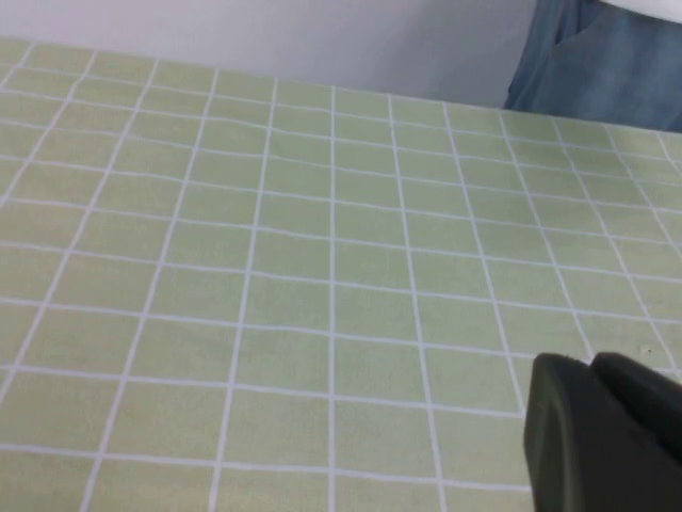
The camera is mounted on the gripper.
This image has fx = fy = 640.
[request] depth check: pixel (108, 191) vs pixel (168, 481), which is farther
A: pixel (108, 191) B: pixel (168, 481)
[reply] A: pixel (108, 191)
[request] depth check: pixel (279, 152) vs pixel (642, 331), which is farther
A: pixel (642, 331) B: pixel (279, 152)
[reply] B: pixel (279, 152)
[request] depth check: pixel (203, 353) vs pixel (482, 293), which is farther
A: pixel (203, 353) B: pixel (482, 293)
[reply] B: pixel (482, 293)
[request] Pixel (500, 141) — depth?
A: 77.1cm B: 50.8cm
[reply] B: 50.8cm
